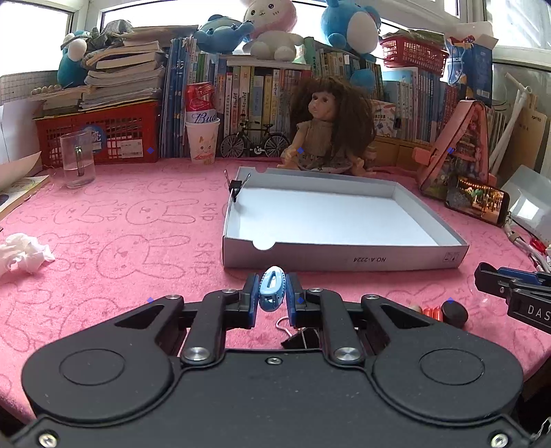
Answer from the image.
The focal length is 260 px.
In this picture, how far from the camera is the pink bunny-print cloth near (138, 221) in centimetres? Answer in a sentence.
In camera coordinates, the pink bunny-print cloth near (138, 221) has a depth of 30.8 centimetres.
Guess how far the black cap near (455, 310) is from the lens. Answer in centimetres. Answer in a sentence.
From the lens, the black cap near (455, 310) is about 19.4 centimetres away.
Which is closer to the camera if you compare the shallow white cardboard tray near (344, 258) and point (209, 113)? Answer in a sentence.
Of the shallow white cardboard tray near (344, 258) and point (209, 113), the shallower in depth is the shallow white cardboard tray near (344, 258).
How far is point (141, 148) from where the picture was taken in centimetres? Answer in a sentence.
The photo places point (141, 148) at a depth of 53.6 centimetres.
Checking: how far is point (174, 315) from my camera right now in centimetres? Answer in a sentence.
From the look of it, point (174, 315) is 8.2 centimetres from the camera.
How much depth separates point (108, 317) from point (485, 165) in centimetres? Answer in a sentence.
From the camera, point (485, 165) is more distant than point (108, 317) by 25.3 centimetres.
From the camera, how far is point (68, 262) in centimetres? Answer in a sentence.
The camera is separated from point (68, 262) by 21.3 centimetres.
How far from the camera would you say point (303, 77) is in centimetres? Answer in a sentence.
The range from the camera to point (303, 77) is 56.1 centimetres.
